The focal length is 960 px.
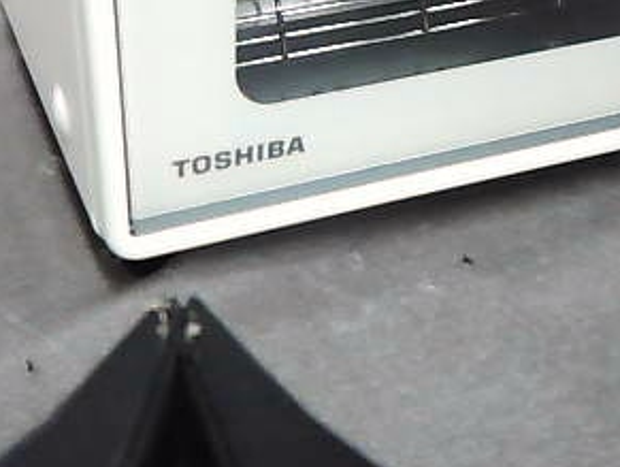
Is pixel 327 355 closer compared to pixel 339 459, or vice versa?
pixel 339 459

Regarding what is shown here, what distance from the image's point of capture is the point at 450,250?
0.338 meters

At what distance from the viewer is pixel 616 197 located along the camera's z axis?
0.367m

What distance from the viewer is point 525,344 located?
30.6 centimetres

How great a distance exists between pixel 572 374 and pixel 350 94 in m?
0.102

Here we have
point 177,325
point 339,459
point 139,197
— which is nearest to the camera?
point 339,459

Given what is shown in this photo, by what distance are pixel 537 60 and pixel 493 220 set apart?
0.221 ft

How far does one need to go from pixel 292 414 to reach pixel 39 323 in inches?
8.57

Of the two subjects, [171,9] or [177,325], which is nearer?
[177,325]

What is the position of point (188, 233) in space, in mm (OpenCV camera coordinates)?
(-36, 0, 289)

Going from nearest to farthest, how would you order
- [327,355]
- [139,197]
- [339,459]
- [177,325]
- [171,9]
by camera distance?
[339,459], [177,325], [171,9], [139,197], [327,355]

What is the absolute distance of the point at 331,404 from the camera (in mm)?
283

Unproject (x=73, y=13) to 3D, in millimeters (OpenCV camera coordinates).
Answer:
(-60, -56, 240)

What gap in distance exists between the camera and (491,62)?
0.979ft

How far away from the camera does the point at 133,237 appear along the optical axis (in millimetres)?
282

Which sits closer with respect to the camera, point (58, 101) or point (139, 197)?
point (139, 197)

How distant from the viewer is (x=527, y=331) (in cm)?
31.1

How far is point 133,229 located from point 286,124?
0.054 m

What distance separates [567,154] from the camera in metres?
0.336

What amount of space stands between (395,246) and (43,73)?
135mm

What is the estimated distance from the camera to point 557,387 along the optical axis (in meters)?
0.294

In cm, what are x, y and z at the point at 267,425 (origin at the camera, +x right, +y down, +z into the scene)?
(-0.4, 1.8, 9.6)
